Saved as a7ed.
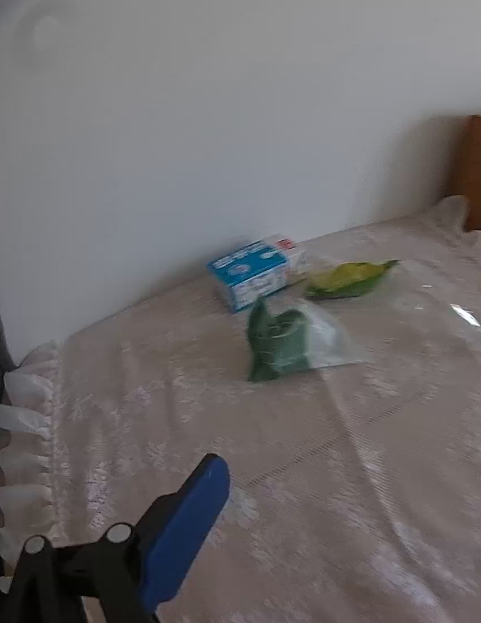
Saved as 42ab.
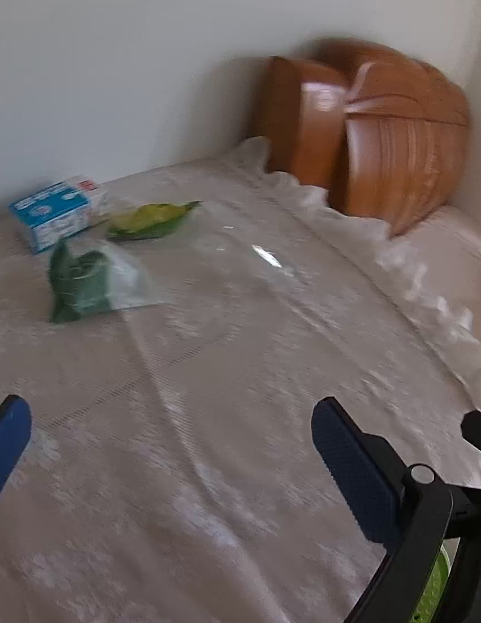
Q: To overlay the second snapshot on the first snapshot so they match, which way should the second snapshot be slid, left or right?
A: right
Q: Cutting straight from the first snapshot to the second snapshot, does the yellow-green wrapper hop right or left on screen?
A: left
